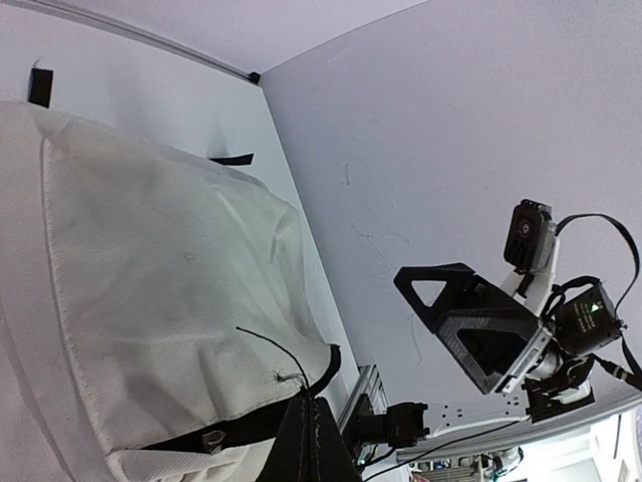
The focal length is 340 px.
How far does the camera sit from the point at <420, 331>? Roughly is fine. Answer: Close to 0.72 m.
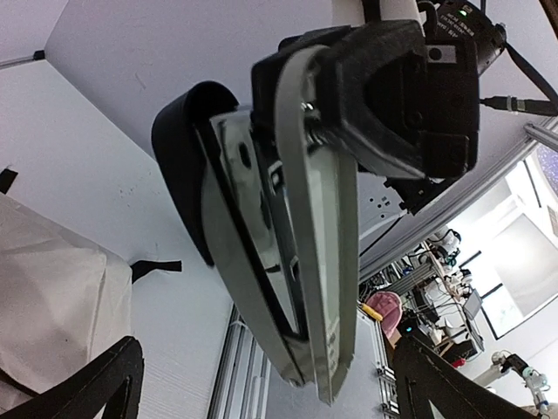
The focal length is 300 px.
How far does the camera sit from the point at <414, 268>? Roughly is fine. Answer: Close to 2.97 m.
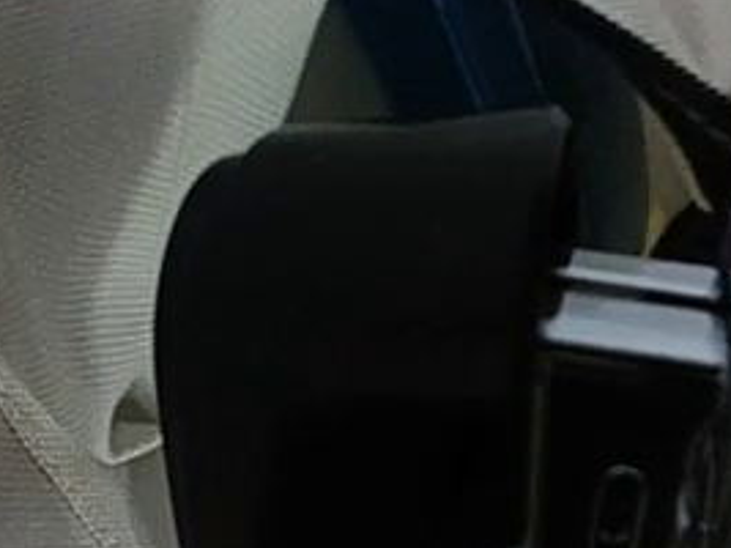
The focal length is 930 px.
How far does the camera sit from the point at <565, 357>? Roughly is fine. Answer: Close to 0.06 m.
